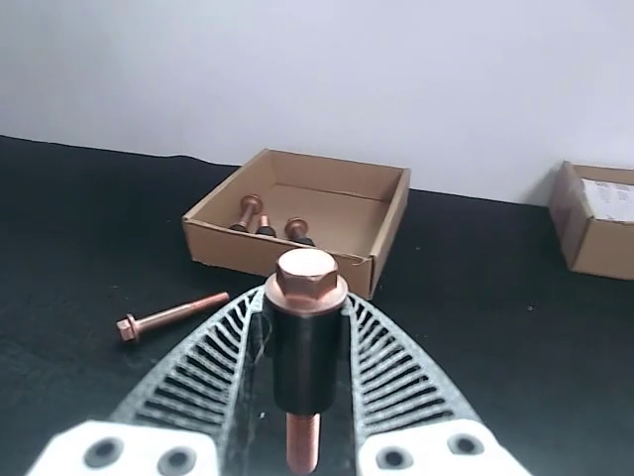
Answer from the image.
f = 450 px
Input: Along the viewing direction, how far away is the white wall at column 298, row 80? No need to be exact.
Output: about 0.45 m
Input: Camera-to-black sleeve at column 306, row 361 range? No need to be exact.
Output: about 0.12 m
Input: Report the depth value at the spot at column 313, row 396. No need to be exact.
Output: about 0.13 m
Input: Which is nearer in depth, the spot at column 13, row 209 or the spot at column 461, row 447?
Output: the spot at column 461, row 447
Input: Could you tell me how far apart the black sleeve at column 306, row 361 and the white wall at column 298, row 80 really are? No need to be exact.
Output: about 0.39 m
Input: Can you see whether the spot at column 230, row 77 or the spot at column 464, row 40 is farther from the camera?
Output: the spot at column 230, row 77
Input: I'd like the distance from the camera to the spot at column 100, row 121. No need to be exact.
Output: about 0.55 m
Input: How far does the spot at column 91, row 398 lie from the point of view of this shot? No need to be exact.
Output: about 0.26 m
